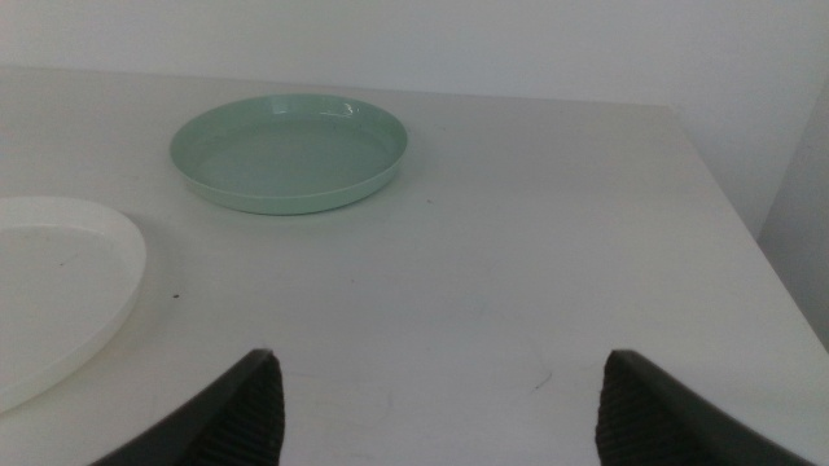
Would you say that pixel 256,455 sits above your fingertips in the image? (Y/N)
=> N.
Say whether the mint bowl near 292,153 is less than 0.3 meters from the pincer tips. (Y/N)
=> N.
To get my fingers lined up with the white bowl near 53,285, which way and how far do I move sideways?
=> 0.217 meters left.
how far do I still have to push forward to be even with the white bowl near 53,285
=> 0.209 meters.
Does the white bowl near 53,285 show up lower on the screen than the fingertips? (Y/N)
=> N.
